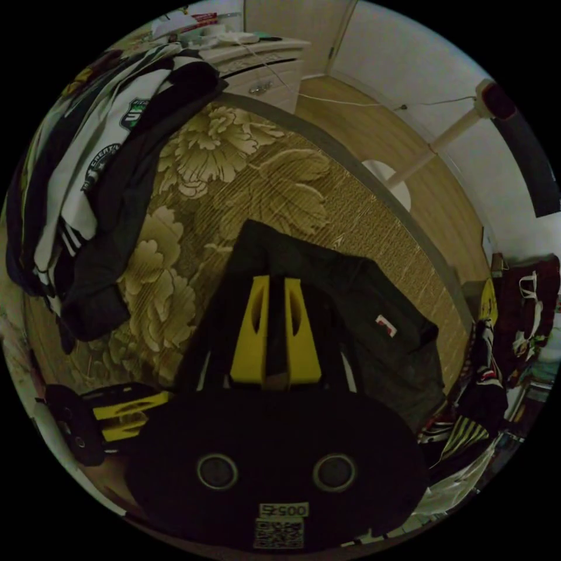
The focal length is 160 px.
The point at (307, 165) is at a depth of 7.1 inches.
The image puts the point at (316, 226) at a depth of 7.2 inches.
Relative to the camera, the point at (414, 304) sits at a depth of 7.5 inches.
